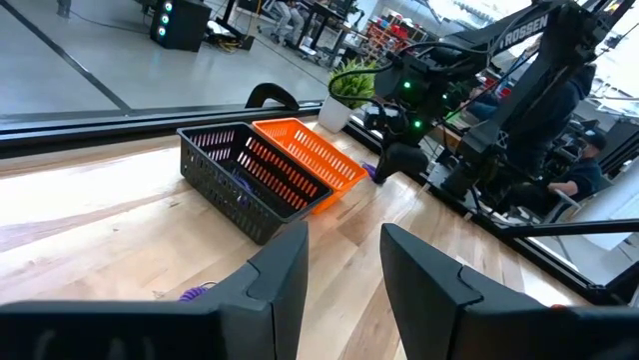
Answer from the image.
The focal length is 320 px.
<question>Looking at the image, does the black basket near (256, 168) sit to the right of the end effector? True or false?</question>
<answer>False.</answer>
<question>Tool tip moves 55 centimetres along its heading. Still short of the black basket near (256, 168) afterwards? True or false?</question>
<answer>False.</answer>
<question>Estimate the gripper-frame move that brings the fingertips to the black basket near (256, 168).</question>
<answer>Left 9.9 centimetres, down 7.2 centimetres, forward 31.2 centimetres.</answer>
